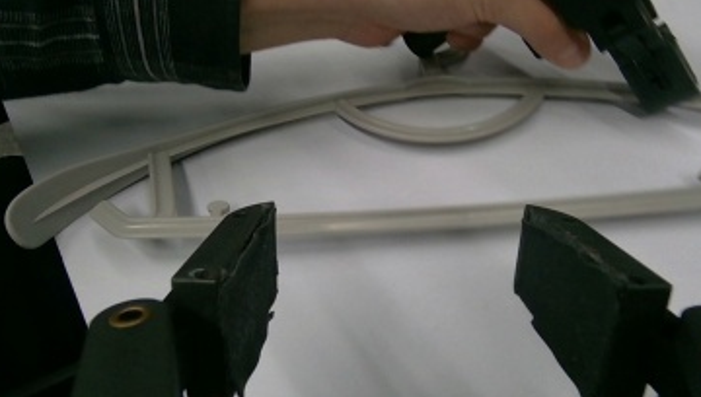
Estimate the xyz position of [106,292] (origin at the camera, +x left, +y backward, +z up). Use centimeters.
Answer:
(11.4, -19.8, -4.4)

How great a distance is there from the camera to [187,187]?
0.232 m

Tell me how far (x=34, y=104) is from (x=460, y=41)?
0.283 m

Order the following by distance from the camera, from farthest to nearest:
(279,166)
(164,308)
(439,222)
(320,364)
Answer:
(279,166) > (439,222) > (320,364) > (164,308)

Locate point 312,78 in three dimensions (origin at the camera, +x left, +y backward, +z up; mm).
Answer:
(25, -280, 79)

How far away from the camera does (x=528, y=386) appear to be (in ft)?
0.515

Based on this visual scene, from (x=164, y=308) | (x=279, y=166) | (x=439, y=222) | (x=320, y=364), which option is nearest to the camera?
(x=164, y=308)

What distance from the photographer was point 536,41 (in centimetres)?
21.3

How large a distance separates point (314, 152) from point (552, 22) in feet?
0.451

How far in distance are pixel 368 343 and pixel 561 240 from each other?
0.106 m

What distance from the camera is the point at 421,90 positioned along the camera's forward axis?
0.854 ft

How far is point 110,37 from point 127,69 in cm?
1.8

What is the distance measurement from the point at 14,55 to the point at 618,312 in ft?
0.861

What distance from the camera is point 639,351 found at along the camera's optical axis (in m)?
0.071

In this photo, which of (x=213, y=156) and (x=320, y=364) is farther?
(x=213, y=156)

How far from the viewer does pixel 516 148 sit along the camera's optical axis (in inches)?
9.05

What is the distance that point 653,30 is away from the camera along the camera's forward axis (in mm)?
195

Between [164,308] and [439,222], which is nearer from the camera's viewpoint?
[164,308]

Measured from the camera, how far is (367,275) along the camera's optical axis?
19.1 cm

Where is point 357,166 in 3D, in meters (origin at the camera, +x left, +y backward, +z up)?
(-0.004, -0.231, 0.017)

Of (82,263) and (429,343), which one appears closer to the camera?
(429,343)

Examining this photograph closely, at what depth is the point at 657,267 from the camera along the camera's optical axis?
182 millimetres

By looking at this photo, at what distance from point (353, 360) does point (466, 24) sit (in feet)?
0.591
